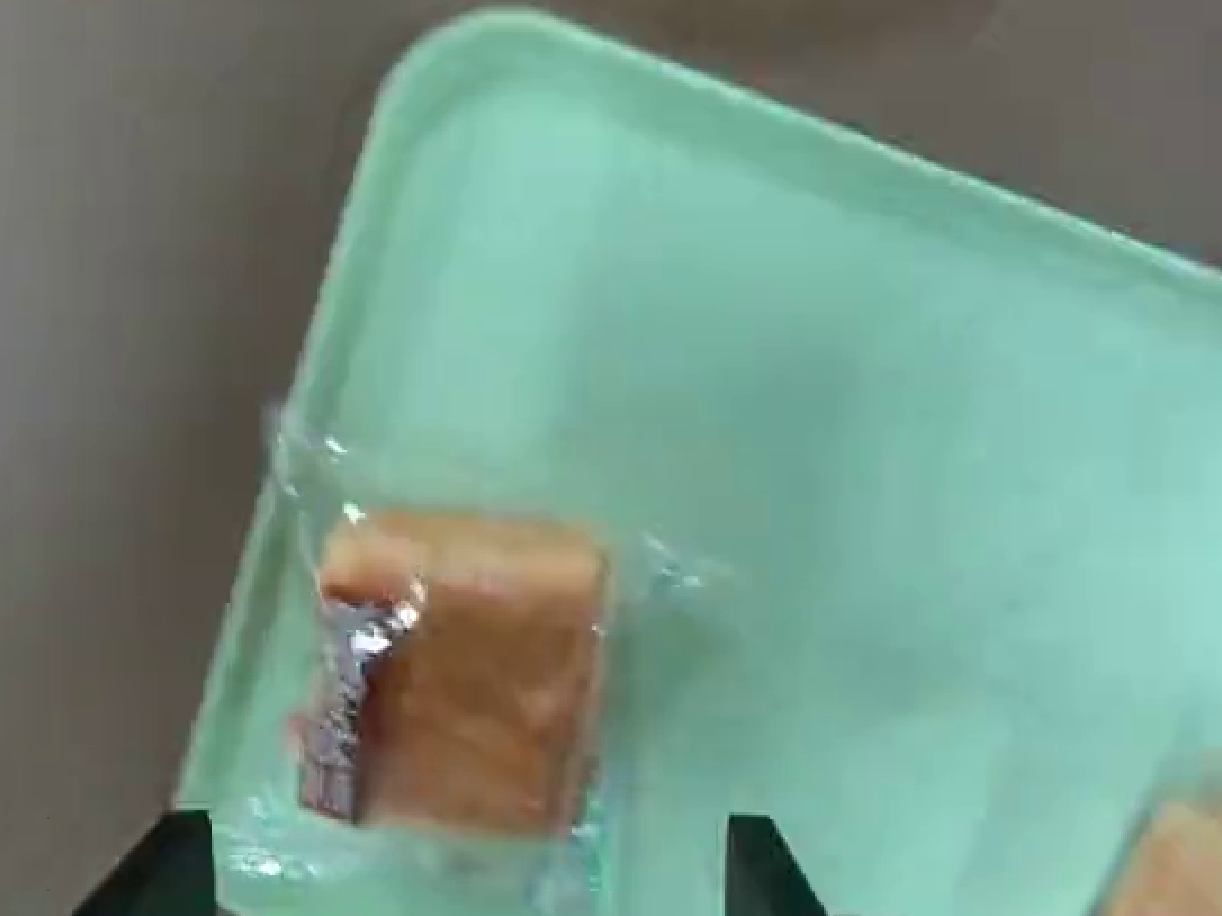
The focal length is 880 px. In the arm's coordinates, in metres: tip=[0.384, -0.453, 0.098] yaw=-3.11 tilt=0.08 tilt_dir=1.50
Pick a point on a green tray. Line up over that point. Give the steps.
Green tray: pixel (759, 338)
Spot straight below the gripper: (492, 707)
Gap right in the picture: about 0.070 m
Gap up in the picture: about 0.086 m
Picture right, in the arm's axes = (cos(yaw), sin(yaw)) = (cos(-3.11), sin(-3.11)) = (-1.000, -0.032)
Picture up, in the arm's axes = (-sin(yaw), cos(yaw)) = (0.032, -1.000)
Move = gap right * picture right + gap up * picture up = 0.070 * (-1.000, -0.032) + 0.086 * (0.032, -1.000) = (-0.067, -0.088) m
Goal = tip + move = (0.384, -0.453) + (-0.067, -0.088) = (0.317, -0.541) m
Length of the move = sqrt((-0.067)^2 + (-0.088)^2) = 0.111 m
Already lined up (within 0.02 m)? 0.111 >= 0.02, so no
